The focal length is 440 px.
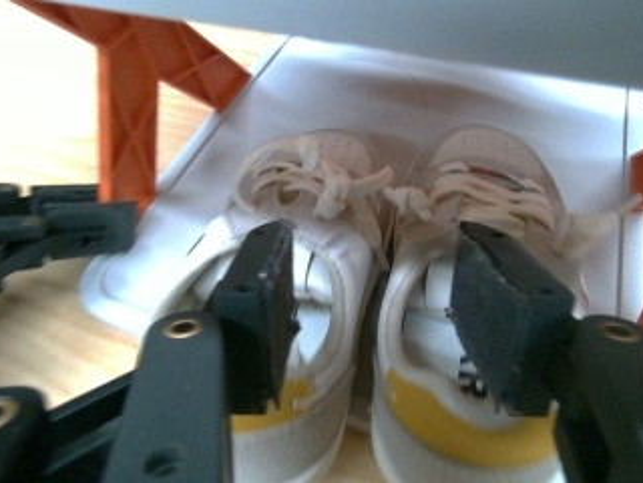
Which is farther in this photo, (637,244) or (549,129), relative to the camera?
(549,129)

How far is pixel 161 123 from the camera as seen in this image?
10.99 inches

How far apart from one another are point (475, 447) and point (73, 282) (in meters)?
0.203

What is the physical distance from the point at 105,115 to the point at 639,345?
20.0cm

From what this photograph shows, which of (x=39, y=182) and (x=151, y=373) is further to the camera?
(x=39, y=182)

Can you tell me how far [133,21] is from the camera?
186 millimetres

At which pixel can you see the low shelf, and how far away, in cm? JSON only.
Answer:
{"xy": [557, 129], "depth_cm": 23.8}

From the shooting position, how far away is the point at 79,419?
6.4 cm

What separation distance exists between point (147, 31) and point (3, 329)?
15.2 cm

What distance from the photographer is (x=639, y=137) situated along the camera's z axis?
0.227 m

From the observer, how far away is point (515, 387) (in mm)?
75

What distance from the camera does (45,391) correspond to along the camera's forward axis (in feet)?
0.619

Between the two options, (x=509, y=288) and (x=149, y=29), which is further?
(x=149, y=29)

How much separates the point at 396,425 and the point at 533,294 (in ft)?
0.147

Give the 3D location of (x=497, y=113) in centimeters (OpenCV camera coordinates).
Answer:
(10.3, -7.4, 25.0)

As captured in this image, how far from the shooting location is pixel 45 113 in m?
0.294

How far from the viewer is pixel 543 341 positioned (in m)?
0.072

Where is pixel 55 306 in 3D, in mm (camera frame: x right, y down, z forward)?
(-127, 31, 211)
